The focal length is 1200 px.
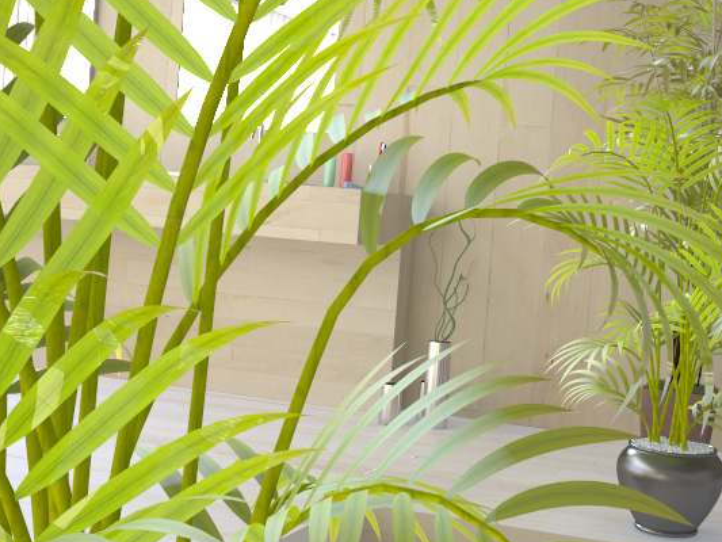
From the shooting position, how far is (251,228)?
86cm

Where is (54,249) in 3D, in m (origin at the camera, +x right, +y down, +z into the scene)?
(-0.17, -0.01, 0.71)

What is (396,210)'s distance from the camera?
13.5ft

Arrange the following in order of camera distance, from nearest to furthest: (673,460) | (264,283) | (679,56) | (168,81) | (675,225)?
(675,225), (673,460), (679,56), (264,283), (168,81)

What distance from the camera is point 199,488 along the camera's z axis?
609mm

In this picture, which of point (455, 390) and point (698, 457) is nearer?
point (698, 457)

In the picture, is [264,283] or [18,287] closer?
[18,287]

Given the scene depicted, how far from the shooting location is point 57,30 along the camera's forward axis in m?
0.56

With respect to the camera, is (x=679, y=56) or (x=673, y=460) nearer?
(x=673, y=460)

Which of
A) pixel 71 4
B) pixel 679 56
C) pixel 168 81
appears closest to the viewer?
pixel 71 4

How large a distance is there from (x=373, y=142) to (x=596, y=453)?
140 centimetres

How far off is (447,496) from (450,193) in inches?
144

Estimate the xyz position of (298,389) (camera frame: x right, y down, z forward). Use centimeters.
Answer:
(-4, 7, 75)

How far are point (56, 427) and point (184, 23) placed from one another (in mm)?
4125

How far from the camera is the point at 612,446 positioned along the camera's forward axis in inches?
153

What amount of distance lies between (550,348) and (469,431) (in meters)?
3.52

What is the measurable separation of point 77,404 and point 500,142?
1.68 meters

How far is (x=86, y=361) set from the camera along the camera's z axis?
532 mm

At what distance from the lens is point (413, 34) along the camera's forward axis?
4.31 m

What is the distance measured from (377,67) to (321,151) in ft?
11.8

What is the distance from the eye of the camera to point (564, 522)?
287cm

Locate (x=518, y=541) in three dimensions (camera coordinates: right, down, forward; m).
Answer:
(0.37, 0.63, 2.80)

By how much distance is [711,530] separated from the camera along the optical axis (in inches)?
113
